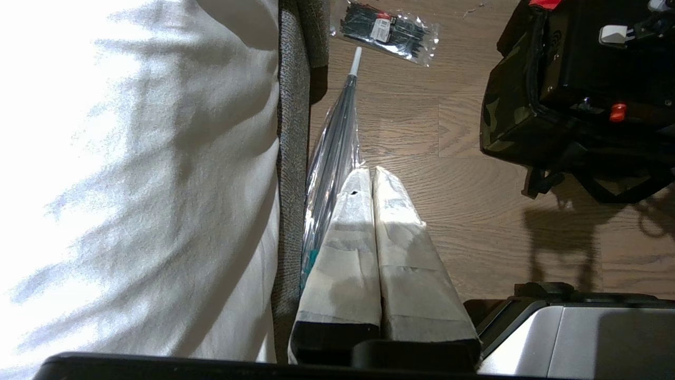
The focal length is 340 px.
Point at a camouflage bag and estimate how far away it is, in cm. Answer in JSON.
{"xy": [533, 136], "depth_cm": 57.3}
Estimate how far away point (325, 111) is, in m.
0.734
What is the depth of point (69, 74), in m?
0.133
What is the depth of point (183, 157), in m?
0.179
